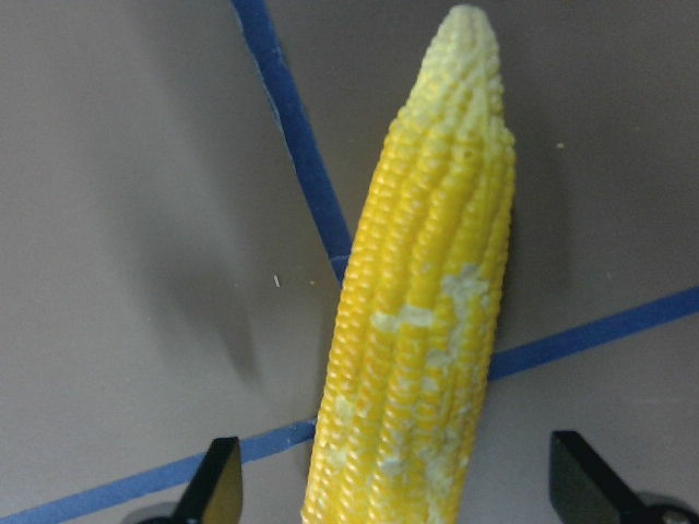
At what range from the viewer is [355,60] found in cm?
16.6

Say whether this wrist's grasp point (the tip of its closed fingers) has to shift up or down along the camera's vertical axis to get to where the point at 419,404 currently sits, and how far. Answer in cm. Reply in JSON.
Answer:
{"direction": "up", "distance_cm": 1.8}

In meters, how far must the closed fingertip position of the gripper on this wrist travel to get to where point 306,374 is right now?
0.05

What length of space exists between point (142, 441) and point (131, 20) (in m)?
0.15

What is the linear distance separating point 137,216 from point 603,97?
0.16 metres

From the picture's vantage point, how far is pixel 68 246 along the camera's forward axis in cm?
17.9

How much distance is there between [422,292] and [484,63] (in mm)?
66

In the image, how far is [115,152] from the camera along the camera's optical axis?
0.17m

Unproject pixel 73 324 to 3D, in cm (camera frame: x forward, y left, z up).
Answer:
(18.6, 10.2, -2.2)

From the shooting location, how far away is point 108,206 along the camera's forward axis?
0.17 metres

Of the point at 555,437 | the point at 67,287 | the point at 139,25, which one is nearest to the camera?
the point at 555,437

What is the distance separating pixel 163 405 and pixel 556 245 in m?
0.16

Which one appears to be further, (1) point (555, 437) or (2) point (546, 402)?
(2) point (546, 402)

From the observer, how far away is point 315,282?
183 mm

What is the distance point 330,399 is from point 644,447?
13.4 centimetres

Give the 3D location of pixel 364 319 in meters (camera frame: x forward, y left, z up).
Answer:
(0.146, -0.003, -0.016)

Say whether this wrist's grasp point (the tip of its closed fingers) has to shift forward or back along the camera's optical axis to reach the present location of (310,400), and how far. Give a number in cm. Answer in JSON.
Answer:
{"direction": "forward", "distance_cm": 3.4}

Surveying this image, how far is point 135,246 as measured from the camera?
0.587 ft

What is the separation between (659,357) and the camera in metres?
0.19

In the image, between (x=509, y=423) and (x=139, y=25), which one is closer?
(x=139, y=25)

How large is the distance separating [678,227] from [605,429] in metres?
0.08

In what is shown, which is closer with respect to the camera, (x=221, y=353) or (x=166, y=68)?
(x=166, y=68)

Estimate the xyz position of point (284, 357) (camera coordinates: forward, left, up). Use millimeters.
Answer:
(190, 25, -35)

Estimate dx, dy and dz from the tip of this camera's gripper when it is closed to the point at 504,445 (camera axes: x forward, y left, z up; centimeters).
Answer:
(3.9, -4.7, -1.4)

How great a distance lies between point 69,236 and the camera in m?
0.18

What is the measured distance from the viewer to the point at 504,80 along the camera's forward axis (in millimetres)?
168

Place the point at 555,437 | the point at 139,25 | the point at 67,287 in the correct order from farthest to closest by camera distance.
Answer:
the point at 67,287, the point at 139,25, the point at 555,437
